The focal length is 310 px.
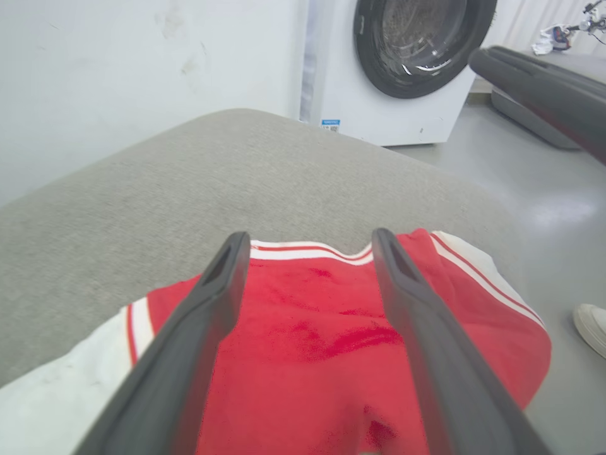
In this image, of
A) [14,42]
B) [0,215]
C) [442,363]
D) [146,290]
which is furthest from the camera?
[14,42]

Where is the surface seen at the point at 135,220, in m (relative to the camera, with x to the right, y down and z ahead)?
(-0.161, -0.007, 0.308)

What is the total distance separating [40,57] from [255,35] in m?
0.399

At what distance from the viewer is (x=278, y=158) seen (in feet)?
1.416

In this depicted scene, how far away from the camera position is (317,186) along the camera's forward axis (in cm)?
38.2

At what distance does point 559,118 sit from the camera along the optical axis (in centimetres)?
17.5

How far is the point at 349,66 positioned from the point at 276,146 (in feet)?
2.293

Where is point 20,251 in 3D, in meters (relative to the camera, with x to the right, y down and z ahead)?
(-0.240, 0.021, 0.270)

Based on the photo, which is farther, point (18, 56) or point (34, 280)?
point (18, 56)

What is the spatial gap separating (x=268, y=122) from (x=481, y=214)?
368 millimetres

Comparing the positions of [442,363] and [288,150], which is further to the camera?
[288,150]

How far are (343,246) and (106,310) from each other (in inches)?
7.75

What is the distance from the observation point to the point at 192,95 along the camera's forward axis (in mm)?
609

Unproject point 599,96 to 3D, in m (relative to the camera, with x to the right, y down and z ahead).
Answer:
(0.169, -0.075, 0.156)

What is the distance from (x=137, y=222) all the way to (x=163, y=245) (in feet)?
0.158

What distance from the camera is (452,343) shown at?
62mm

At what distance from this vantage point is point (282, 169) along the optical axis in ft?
1.338

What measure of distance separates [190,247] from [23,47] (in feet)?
1.208

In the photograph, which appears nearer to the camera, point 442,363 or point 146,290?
point 442,363

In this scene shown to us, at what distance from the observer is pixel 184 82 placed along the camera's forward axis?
0.583 metres

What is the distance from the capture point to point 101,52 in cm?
45.3

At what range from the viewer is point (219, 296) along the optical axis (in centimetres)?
8.1

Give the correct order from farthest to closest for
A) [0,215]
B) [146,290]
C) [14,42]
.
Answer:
[14,42] → [0,215] → [146,290]
